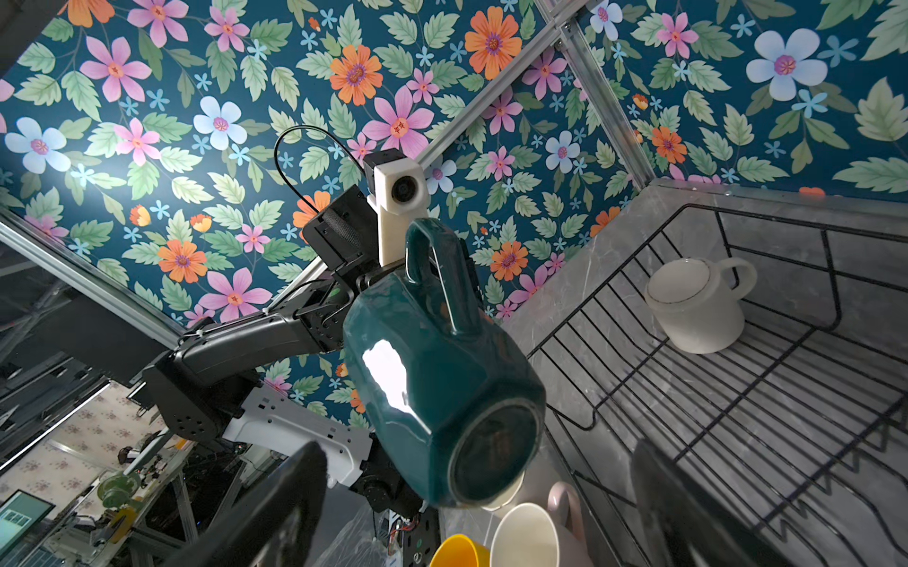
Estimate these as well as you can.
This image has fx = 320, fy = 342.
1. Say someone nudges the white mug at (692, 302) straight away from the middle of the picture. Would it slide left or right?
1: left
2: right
2
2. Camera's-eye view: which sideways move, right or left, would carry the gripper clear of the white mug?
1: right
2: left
2
